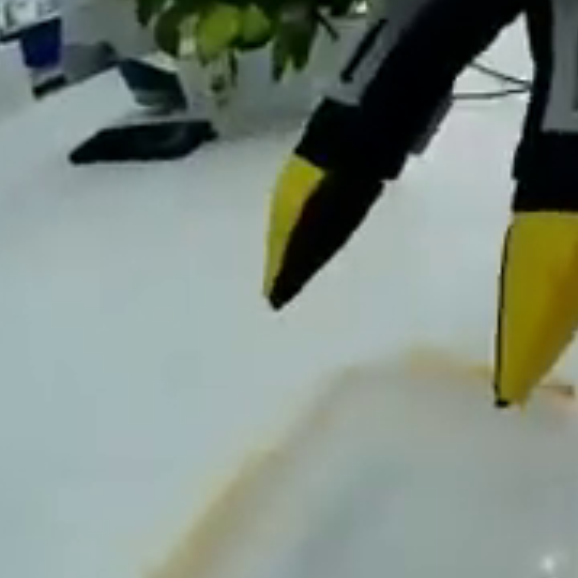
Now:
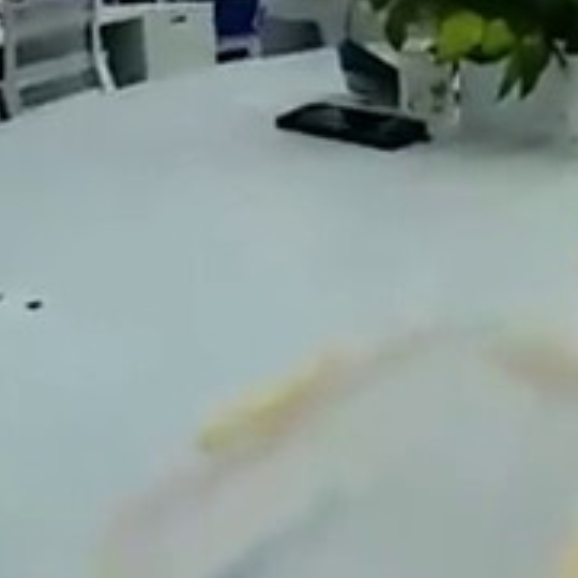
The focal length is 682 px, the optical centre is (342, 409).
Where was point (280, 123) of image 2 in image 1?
[75, 158]
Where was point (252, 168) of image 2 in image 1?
[58, 209]
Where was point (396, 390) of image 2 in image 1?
[188, 394]
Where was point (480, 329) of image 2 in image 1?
[265, 314]
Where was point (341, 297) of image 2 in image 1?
[135, 317]
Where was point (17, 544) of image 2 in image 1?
out of view
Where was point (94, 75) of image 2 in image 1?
out of view
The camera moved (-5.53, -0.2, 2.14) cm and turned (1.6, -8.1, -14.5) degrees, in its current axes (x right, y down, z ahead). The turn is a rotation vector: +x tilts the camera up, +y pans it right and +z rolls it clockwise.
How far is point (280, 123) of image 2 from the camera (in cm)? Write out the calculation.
Same point in image 1: (75, 158)
Lens distortion: too large to triangulate
Depth by eye ≈ 73.4 cm
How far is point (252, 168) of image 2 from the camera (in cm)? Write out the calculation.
Same point in image 1: (58, 209)
Lens distortion: too large to triangulate
Depth by eye ≈ 61.5 cm
